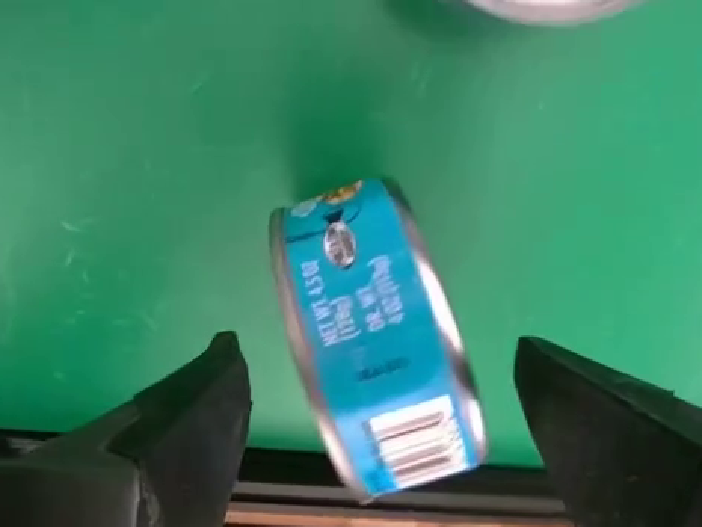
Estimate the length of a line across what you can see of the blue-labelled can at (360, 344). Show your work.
Physical span ≈ 3.5 cm
Edge pixels: (296, 367), (452, 312)
Apparent span = √((452 − 296)² + (367 − 312)²) = 165 px
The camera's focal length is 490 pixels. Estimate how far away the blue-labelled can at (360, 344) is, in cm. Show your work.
Distance from the camera = focal length × physical span ÷ apparent span = 490 × 3.5 ÷ 165 = 10.4 cm
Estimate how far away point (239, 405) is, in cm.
9.9
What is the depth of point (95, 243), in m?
0.164
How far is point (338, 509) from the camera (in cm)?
20.6
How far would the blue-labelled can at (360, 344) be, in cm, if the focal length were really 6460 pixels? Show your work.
Distance from the camera = focal length × physical span ÷ apparent span = 6460 × 3.5 ÷ 165 = 137.0 cm
